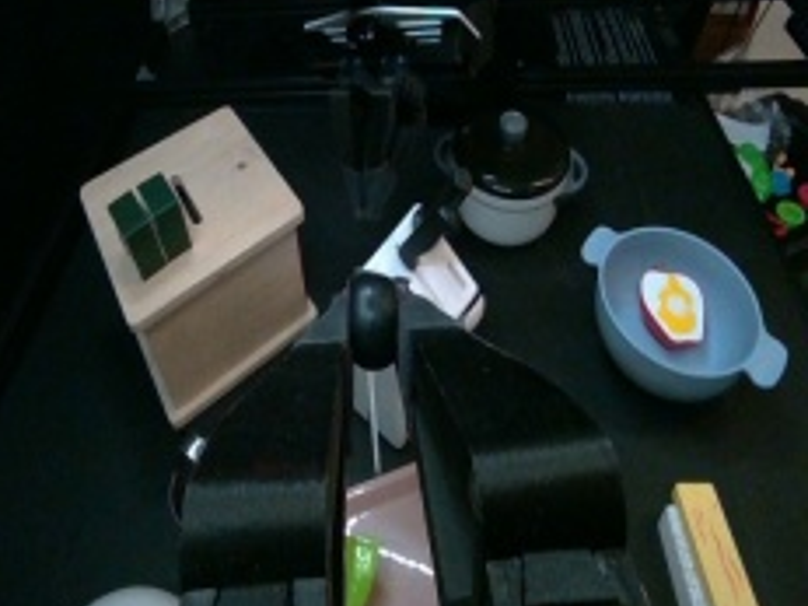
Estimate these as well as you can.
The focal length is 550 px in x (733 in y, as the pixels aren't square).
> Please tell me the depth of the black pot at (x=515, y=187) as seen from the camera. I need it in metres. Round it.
Looks like 0.50 m.
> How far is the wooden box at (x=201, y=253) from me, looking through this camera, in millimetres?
Somewhere near 416 mm.
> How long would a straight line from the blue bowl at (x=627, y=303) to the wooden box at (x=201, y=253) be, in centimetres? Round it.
Close to 36 cm.
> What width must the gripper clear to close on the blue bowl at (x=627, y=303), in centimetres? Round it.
My estimate is 12 cm.
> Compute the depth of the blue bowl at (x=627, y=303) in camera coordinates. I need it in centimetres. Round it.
47 cm from the camera.
